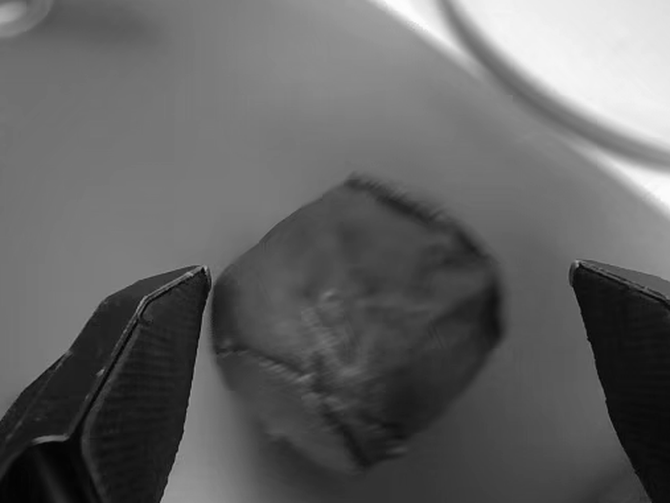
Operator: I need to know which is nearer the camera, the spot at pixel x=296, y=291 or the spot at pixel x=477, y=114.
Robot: The spot at pixel x=296, y=291
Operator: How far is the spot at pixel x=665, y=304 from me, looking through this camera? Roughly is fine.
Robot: 73 mm
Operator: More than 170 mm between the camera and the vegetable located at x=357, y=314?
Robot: No
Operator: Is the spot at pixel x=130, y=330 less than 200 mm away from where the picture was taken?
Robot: Yes
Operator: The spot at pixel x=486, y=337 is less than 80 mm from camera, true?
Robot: No
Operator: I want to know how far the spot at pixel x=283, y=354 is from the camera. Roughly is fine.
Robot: 91 mm
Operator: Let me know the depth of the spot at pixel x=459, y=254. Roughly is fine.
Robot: 102 mm
